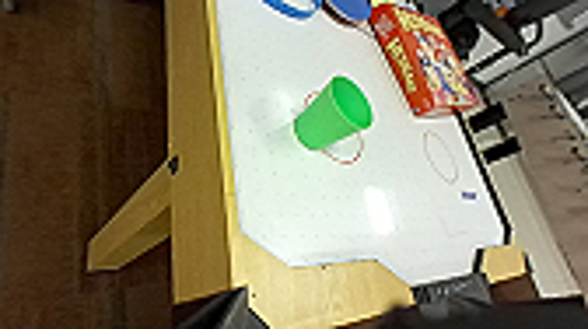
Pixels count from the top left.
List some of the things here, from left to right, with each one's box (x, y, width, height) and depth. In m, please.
green plastic cup: [294, 77, 77, 73], 0.382 m
red cereal box: [371, 4, 109, 112], 0.749 m

